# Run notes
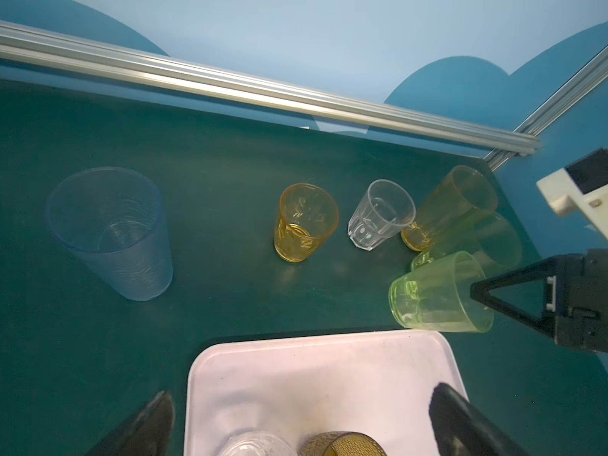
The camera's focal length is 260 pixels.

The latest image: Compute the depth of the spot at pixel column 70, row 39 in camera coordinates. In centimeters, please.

35.8 cm

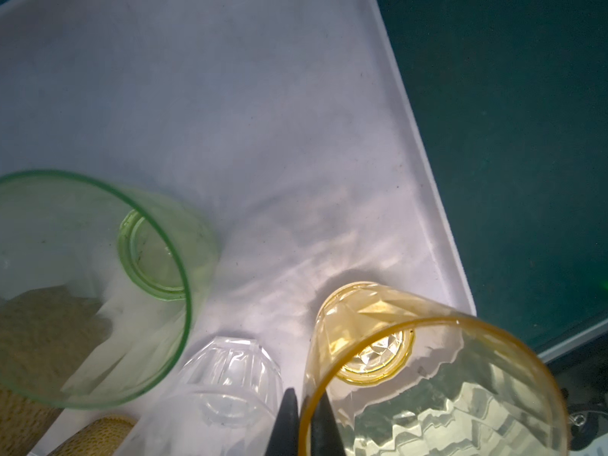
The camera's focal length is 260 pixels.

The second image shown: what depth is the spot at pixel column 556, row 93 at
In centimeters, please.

15.9 cm

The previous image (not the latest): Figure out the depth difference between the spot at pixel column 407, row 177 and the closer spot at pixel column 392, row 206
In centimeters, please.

16.0 cm

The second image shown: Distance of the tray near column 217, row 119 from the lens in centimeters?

14.2 cm

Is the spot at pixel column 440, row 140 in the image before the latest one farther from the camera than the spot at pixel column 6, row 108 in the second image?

yes

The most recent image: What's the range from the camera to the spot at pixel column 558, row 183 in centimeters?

16.6 cm

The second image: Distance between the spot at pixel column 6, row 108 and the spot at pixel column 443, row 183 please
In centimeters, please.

24.0 cm

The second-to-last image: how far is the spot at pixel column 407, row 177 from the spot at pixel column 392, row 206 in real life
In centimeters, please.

19.5 cm

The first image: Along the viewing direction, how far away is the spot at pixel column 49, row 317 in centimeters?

26.5 cm

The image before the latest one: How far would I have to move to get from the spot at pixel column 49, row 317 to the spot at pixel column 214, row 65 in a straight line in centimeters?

41.1 cm

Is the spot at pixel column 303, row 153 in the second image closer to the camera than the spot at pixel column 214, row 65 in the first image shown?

yes

